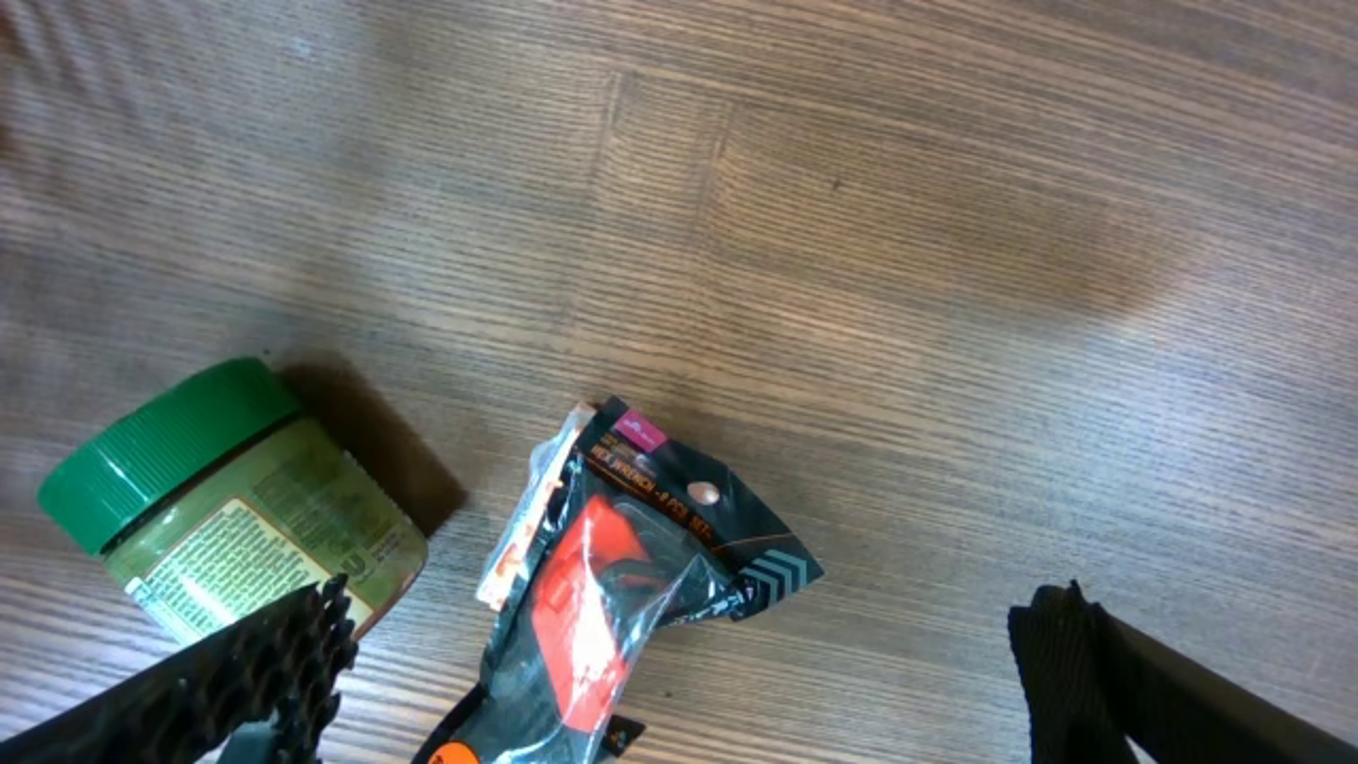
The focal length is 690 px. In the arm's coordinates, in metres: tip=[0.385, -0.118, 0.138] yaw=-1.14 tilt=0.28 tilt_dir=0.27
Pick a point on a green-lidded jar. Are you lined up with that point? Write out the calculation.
Green-lidded jar: pixel (223, 508)
Spot straight below the gripper: (659, 438)
Gap right in the image: about -0.114 m
Gap up in the image: about -0.015 m
Image right, in the arm's axes = (cos(yaw), sin(yaw)) = (cos(-1.14), sin(-1.14)) = (0.418, -0.909)
Image up, in the arm's axes = (-sin(yaw), cos(yaw)) = (0.909, 0.418)
Move = gap right * image right + gap up * image up = -0.114 * (0.418, -0.909) + (-0.015) * (0.909, 0.418) = (-0.061, 0.097) m
Goal = tip + move = (0.385, -0.118) + (-0.061, 0.097) = (0.324, -0.021) m
Length of the move = sqrt((-0.061)^2 + 0.097^2) = 0.115 m
Lined up (within 0.02 m)? 0.115 >= 0.02, so no
